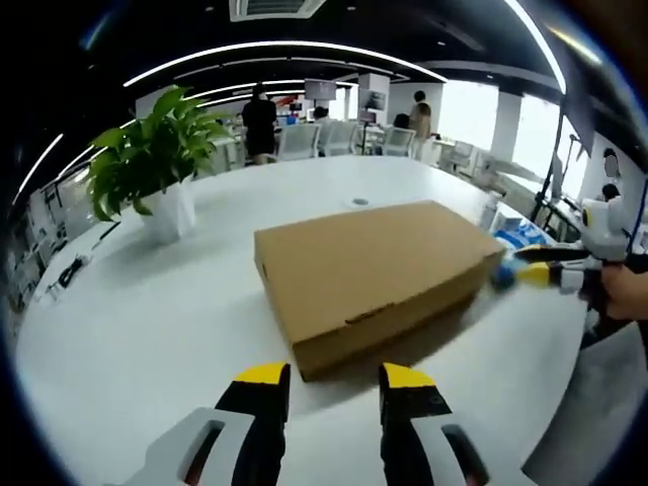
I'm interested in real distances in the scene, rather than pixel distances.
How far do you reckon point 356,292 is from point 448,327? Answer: Around 16.7 centimeters.
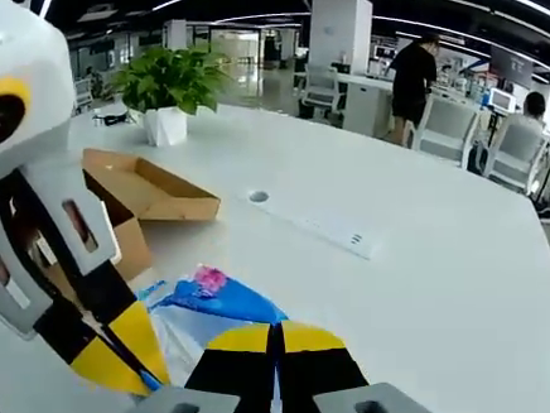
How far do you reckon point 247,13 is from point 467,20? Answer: Around 500.7 centimeters.
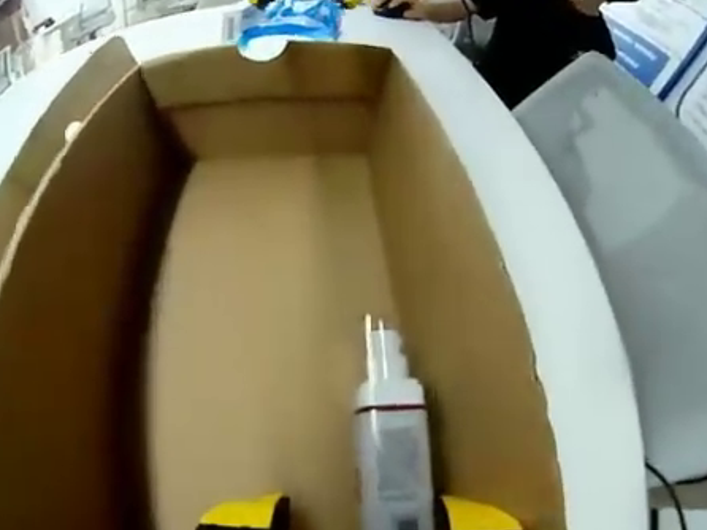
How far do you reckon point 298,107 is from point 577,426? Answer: Around 26.3 centimeters.
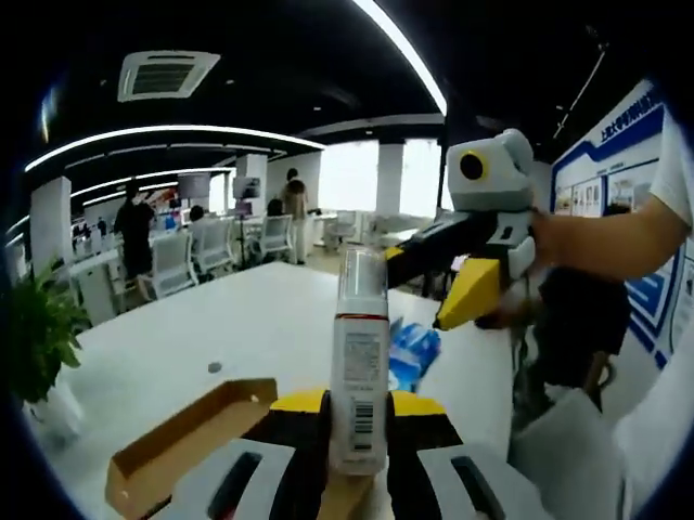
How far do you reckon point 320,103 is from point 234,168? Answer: Around 372.2 centimeters.
